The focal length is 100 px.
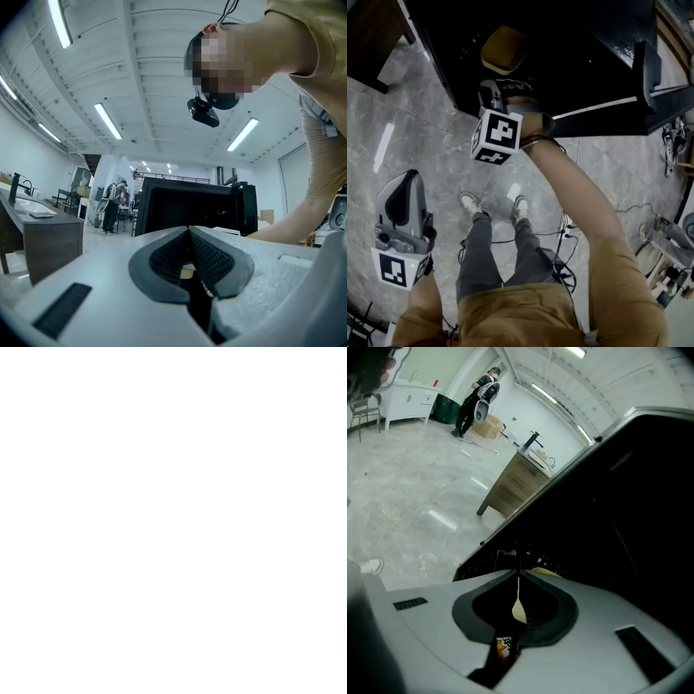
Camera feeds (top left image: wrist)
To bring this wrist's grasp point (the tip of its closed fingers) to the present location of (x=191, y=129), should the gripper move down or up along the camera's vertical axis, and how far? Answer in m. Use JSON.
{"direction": "up", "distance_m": 1.220}

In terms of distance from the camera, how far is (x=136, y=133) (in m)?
2.953

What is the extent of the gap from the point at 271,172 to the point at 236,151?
1434 millimetres

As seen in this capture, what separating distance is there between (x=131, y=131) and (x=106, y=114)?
3.305ft

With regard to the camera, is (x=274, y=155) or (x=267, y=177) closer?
(x=274, y=155)

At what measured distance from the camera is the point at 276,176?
2.311m

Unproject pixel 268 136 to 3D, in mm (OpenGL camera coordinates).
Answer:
(2592, 1088, -2042)

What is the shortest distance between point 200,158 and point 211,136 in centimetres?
121.0

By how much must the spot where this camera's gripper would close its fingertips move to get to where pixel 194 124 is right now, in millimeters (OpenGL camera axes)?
(481, 1282, -2244)

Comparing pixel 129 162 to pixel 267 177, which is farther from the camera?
pixel 129 162

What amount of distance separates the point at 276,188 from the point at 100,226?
229.21 inches

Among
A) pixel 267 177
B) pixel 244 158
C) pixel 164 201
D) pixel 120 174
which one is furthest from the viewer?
pixel 120 174

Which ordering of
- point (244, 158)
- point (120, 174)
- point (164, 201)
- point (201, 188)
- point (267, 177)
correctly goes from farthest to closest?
point (120, 174) > point (244, 158) > point (267, 177) > point (164, 201) > point (201, 188)

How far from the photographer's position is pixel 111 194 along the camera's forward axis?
2.634 metres

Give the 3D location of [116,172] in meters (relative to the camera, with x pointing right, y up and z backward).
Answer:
(-2.145, 0.043, -3.700)

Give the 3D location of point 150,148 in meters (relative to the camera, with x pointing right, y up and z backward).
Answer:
(-0.843, 0.906, -3.712)

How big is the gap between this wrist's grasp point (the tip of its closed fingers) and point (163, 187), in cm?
25.4

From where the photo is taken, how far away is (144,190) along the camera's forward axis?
0.345 metres

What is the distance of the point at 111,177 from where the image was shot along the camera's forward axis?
3450 millimetres

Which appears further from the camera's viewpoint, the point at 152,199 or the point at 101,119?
the point at 101,119

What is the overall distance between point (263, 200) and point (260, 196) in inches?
8.66

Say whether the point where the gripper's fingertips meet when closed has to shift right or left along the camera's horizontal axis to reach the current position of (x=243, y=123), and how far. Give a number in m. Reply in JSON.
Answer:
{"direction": "right", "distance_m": 1.618}

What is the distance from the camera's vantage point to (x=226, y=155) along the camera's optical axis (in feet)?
11.220

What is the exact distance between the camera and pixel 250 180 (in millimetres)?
3635

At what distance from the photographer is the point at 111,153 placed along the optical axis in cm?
384.1

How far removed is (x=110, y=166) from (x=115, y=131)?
1.951m

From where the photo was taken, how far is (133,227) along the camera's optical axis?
277.8 centimetres
